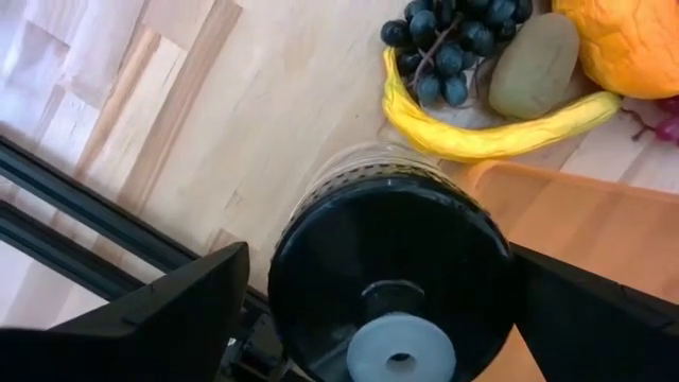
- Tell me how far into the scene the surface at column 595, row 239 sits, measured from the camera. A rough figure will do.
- 28 cm.
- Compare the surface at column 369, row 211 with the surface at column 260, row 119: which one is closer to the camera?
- The surface at column 369, row 211.
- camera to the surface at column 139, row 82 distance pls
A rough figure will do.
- 28 cm.
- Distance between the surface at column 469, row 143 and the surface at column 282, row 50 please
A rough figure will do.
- 16 cm.
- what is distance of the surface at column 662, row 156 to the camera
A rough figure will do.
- 27 cm.
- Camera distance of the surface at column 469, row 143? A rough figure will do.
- 25 cm.
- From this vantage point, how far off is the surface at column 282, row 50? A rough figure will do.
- 27 cm.
